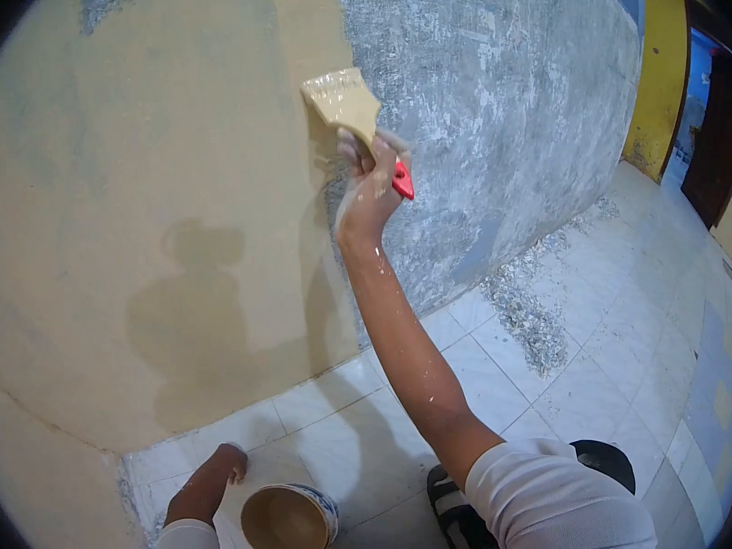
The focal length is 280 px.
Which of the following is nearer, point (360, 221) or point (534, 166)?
point (360, 221)

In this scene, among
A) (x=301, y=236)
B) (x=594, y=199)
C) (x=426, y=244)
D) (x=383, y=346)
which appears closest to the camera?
(x=383, y=346)

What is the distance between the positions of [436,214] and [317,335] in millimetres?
378

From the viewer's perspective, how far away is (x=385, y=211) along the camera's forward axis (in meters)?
0.28

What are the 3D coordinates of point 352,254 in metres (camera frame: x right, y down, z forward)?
(-0.015, -0.021, 0.305)

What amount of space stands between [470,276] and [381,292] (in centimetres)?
62.2

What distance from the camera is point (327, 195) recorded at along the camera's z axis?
41.2 centimetres

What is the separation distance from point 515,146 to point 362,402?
75.6 centimetres

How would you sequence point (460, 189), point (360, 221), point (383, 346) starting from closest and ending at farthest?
1. point (360, 221)
2. point (383, 346)
3. point (460, 189)

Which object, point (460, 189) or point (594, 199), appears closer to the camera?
point (460, 189)

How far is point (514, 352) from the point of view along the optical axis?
74.0 centimetres

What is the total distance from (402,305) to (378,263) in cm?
5.4

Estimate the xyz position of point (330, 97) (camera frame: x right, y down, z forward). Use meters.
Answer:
(-0.043, -0.213, 0.290)

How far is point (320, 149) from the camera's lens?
1.157 ft

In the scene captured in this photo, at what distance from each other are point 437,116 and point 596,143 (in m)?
1.00

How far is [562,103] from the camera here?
0.54m

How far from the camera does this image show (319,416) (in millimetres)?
671

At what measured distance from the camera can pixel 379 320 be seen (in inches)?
12.44

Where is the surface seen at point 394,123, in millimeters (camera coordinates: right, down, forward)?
(43, -229, 382)

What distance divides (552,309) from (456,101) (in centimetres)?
76.7

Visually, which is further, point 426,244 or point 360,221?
point 426,244

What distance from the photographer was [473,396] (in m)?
0.67

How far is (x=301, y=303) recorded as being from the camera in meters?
0.53
